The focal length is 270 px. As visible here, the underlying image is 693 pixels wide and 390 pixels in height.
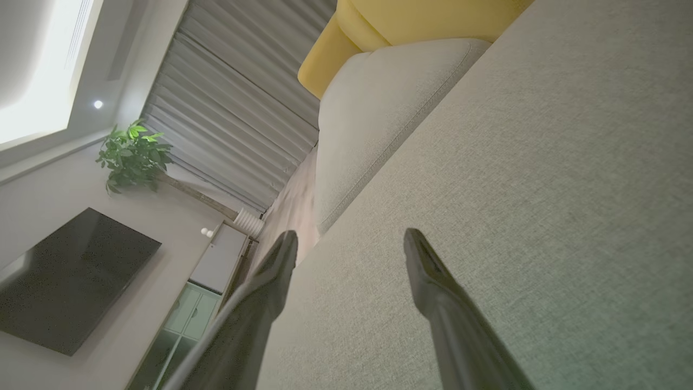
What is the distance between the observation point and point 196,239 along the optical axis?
306.0cm

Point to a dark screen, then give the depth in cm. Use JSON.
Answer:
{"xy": [70, 281], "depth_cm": 195.6}

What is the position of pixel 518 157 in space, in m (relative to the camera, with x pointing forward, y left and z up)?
(0.198, -0.129, 0.045)

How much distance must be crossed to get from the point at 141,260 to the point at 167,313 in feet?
2.462

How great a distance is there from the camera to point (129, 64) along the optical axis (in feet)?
10.115

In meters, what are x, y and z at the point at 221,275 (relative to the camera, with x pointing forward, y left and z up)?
(2.554, 1.201, -0.568)

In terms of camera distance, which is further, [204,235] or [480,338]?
[204,235]

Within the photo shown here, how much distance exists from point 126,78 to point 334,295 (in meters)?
4.314

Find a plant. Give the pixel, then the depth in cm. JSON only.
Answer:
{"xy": [132, 157], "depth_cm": 286.0}

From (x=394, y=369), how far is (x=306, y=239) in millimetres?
1633

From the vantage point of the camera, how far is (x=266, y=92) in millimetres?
3424

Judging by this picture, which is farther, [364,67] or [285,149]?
[285,149]

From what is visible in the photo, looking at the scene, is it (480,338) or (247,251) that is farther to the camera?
(247,251)

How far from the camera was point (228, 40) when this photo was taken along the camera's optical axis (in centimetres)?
312.0

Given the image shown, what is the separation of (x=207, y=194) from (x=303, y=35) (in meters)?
2.387

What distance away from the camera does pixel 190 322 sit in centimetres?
208.4

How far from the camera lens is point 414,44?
0.757m

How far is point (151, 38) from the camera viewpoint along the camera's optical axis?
2.979 meters

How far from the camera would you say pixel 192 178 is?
3.747 metres
